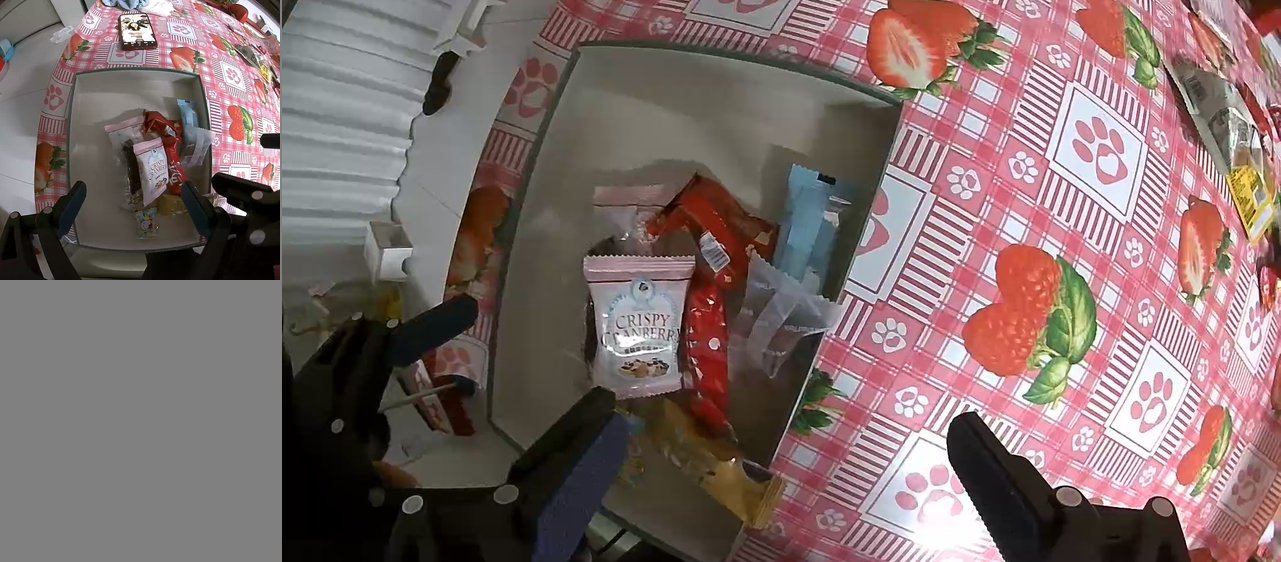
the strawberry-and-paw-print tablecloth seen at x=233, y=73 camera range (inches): 9.2
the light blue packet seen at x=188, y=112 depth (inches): 7.8
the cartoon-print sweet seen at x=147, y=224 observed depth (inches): 7.3
